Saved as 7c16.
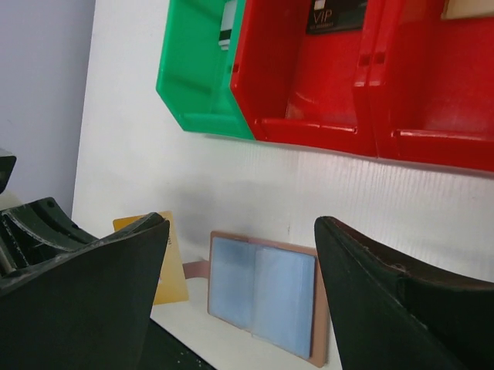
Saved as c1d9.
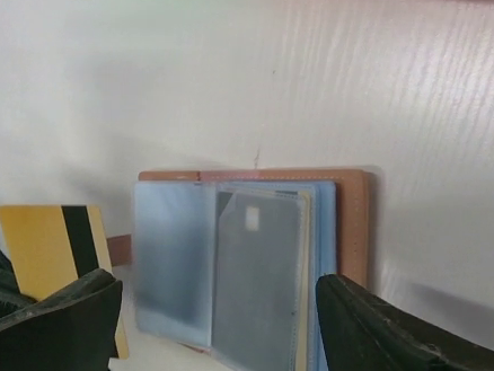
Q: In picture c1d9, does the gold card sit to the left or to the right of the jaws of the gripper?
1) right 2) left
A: 2
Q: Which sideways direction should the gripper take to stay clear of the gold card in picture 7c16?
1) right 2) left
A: 1
